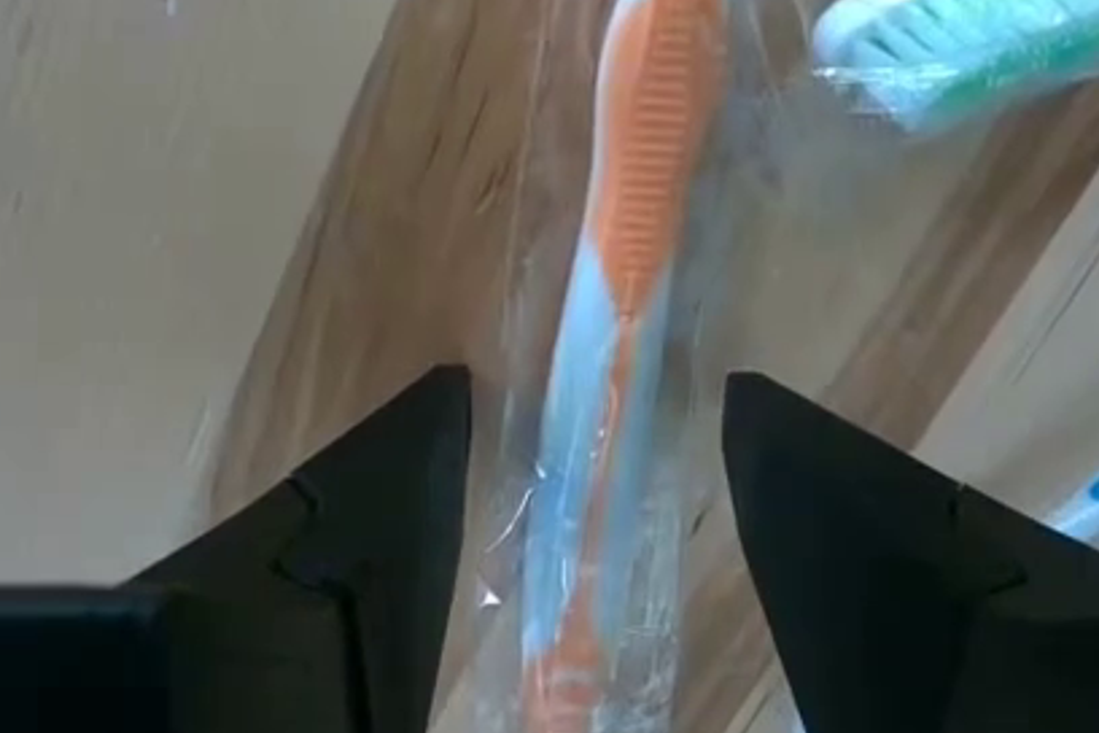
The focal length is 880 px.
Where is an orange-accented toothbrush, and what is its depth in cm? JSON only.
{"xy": [658, 79], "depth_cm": 8.7}
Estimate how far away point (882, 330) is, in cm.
10.4
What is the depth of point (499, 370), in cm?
10.1
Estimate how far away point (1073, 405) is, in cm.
11.3
